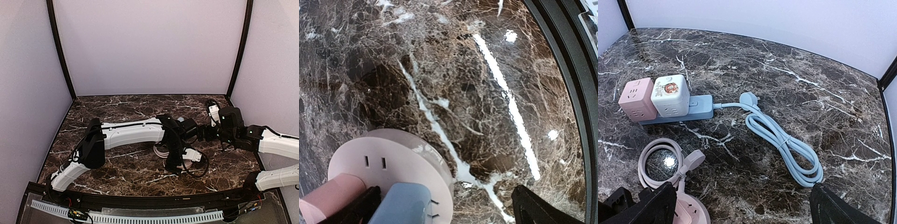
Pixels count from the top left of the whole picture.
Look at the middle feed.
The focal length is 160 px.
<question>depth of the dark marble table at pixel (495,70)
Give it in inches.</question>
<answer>About 4.4 in.</answer>
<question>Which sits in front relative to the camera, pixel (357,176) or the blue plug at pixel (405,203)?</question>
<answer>The blue plug at pixel (405,203).</answer>
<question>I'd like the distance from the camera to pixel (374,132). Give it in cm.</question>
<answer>About 10.9 cm.</answer>
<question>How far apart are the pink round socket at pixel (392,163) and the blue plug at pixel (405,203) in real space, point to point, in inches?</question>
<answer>About 1.1 in.</answer>
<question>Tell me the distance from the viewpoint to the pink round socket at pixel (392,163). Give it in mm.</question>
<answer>About 92 mm.</answer>
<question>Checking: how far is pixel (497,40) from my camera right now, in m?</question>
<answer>About 0.110 m.</answer>
